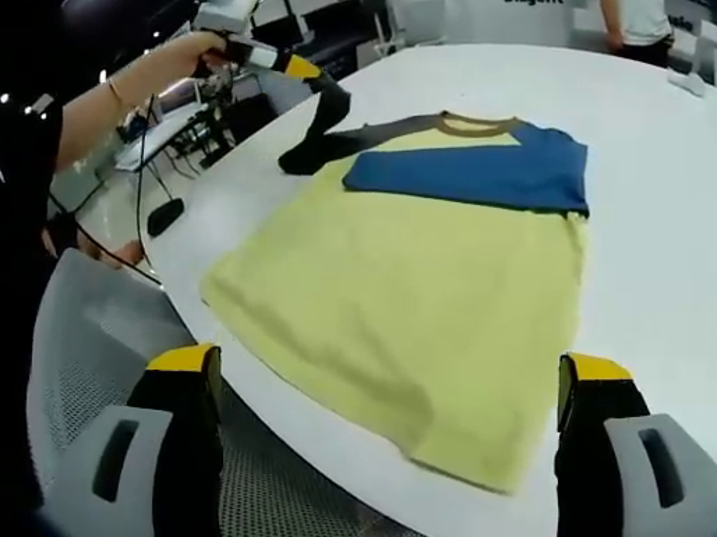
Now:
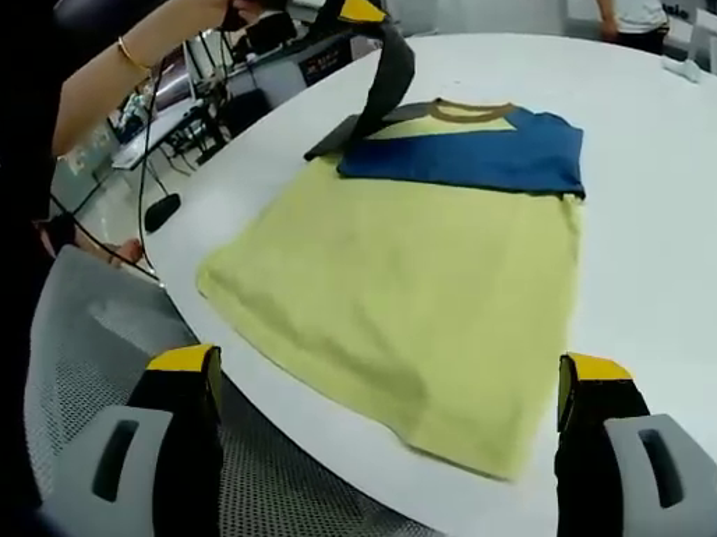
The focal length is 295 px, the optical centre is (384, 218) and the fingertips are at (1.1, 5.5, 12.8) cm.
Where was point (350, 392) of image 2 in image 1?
[355, 406]
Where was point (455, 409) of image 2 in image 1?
[457, 424]
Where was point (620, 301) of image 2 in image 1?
[621, 319]
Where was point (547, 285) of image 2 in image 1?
[550, 302]
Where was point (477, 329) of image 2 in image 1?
[480, 345]
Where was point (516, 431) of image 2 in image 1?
[517, 445]
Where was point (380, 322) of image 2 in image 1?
[383, 337]
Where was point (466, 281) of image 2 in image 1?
[470, 297]
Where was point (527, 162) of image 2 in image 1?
[532, 179]
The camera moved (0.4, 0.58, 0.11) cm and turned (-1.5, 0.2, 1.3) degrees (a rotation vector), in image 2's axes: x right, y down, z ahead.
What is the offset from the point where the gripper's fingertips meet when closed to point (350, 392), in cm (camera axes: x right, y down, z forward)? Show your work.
Same point in image 1: (355, 406)
Lens distortion: too large to triangulate
Depth by eye ~ 17.4 cm
Right of the camera ~ -2.3 cm
Down from the camera ~ 11.8 cm
Offset = (right, down, depth) - fingertips = (-2.3, 11.8, 17.4) - (1.1, 5.5, 12.8) = (-3.4, 6.3, 4.6) cm
Is that point where the fingertips would close? no
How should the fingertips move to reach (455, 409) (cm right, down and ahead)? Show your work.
Same point in image 1: (457, 424)
Lens distortion: too large to triangulate
Depth by eye ~ 14.7 cm
Right of the camera ~ 4.2 cm
Down from the camera ~ 11.5 cm
Offset = (right, down, depth) - fingertips = (4.2, 11.5, 14.7) - (1.1, 5.5, 12.8) = (3.1, 6.0, 1.9) cm
Is that point where the fingertips would close? no
